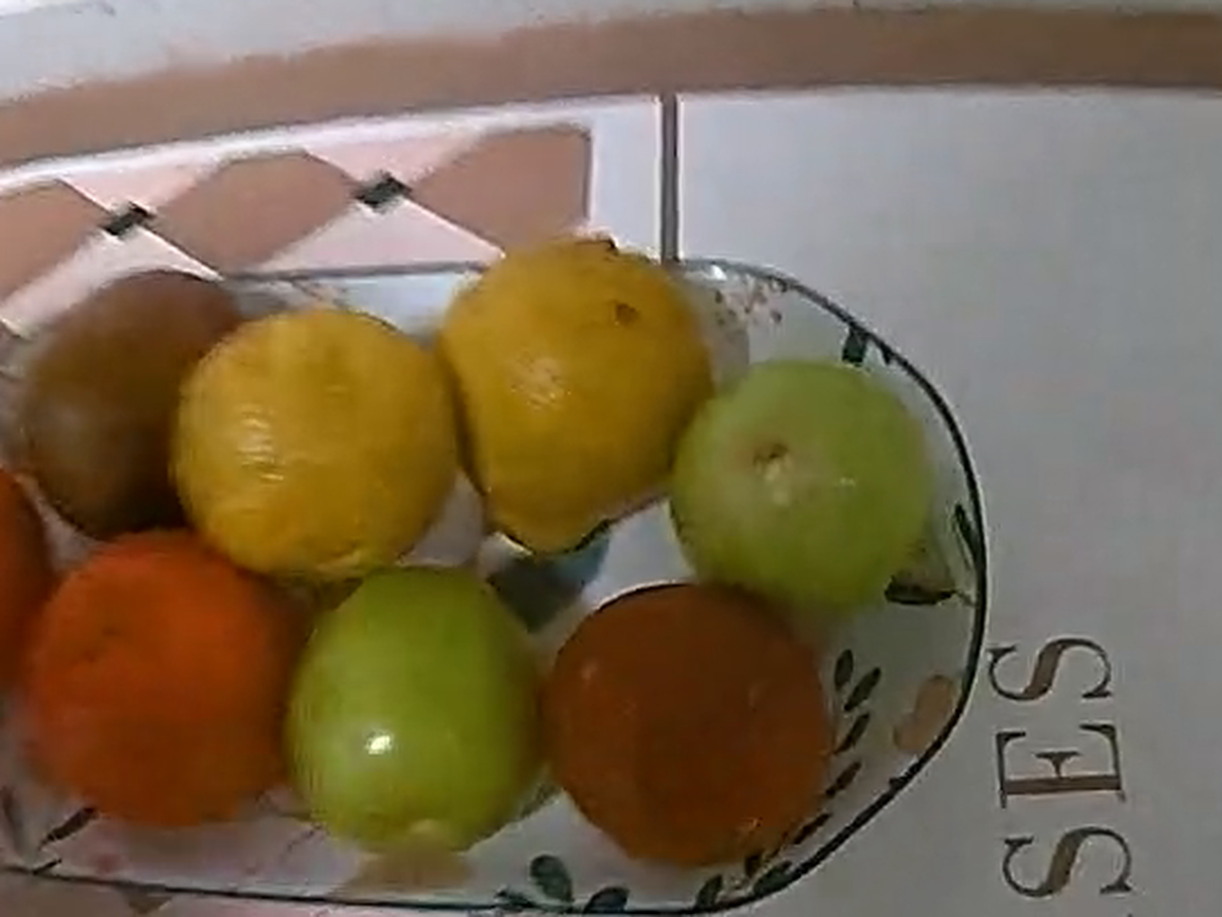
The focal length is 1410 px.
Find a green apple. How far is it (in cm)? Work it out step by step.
Position in the image: (412, 691)
Endpoints: (412, 569), (412, 852)
Size in pixels = 852 − 569 = 283 px
Physical size ≈ 5.6 cm
Distance = focal length × physical size ÷ size in pixels = 1410 × 5.6 ÷ 283 = 27.9 cm
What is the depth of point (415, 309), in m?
0.341
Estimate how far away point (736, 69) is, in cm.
40.1
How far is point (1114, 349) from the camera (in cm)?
35.2
